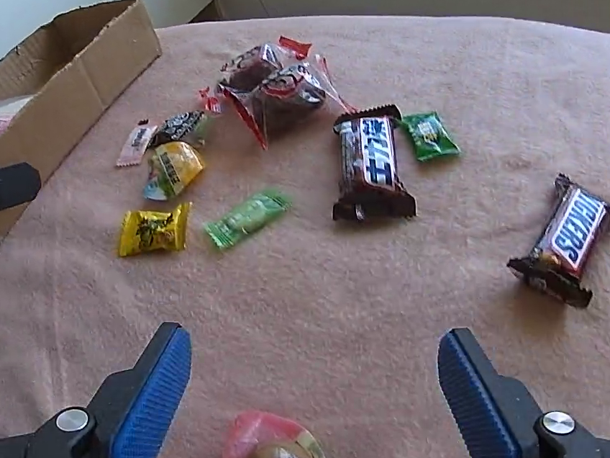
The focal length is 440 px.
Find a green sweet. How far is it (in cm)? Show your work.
Location: (262, 207)
Opposite edges: (211, 240), (284, 194)
Apparent size = sqrt((284 - 211)^2 + (240 - 194)^2) = 86 px
Real size ≈ 4.7 cm
Distance = focal length * real size / apparent size = 440 * 4.7 / 86 = 24.0 cm
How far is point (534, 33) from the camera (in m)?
0.302
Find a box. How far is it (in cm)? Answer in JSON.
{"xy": [90, 54], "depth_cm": 31.4}
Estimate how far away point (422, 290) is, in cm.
18.8
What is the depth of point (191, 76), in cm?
35.3
